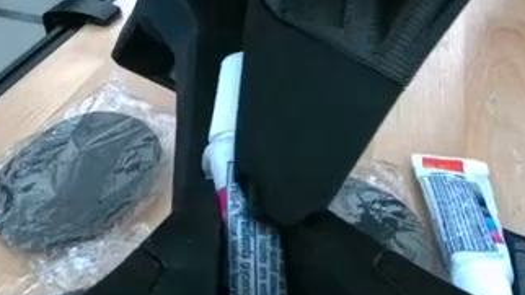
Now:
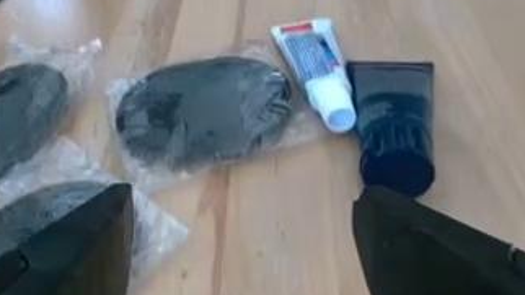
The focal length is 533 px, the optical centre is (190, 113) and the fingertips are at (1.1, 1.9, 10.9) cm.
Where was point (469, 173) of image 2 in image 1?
out of view
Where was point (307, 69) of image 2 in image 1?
[457, 232]
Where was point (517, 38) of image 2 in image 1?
out of view
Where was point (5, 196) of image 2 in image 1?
[60, 280]
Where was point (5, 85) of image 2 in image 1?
[92, 134]
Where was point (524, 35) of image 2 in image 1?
out of view
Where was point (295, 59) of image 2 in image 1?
[441, 211]
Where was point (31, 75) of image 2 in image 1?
[123, 131]
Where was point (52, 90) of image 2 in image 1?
[143, 158]
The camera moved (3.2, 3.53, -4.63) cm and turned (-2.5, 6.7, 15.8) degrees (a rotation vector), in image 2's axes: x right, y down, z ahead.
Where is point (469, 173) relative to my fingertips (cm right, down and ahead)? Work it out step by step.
Match in image 1: out of view, so can't triangulate
Depth by eye ≈ 23.6 cm
Right of the camera ≈ 12.5 cm
Down from the camera ≈ 2.7 cm
Offset = (right, down, depth) − fingertips = (12.5, 2.7, 23.6) − (1.1, 1.9, 10.9) = (11.4, 0.8, 12.7) cm
Is that point where the fingertips would close? no
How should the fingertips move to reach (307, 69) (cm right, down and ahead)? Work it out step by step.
Match in image 1: (457, 232)
Lens distortion: small
With the camera's turn undone = (457, 232) rotated by (2.5, -6.7, -15.8) degrees = (400, 138)
Disparity in x = 400 − 307 = 93 px
Pixels from centre = 400 − 190 = 210 px
Depth = (focal length × move right − pixels from centre × move ahead) ÷ disparity = (533 × 3.2 − 210 × (-4.63)) ÷ 93 = (1705.6 − (-972.3)) ÷ 93 = 2677.9 ÷ 93 = 28.8 cm
Right of the camera = (x − centre x) × depth ÷ focal length = (307 − 190) × 28.8 ÷ 533 = 6.3 cm
Down from the camera = (y − centre y) × depth ÷ focal length = (69 − 113) × 28.8 ÷ 533 = -2.4 cm
Offset = (right, down, depth) − fingertips = (6.3, -2.4, 28.8) − (1.1, 1.9, 10.9) = (5.2, -4.3, 17.9) cm
Is that point where the fingertips would close? no
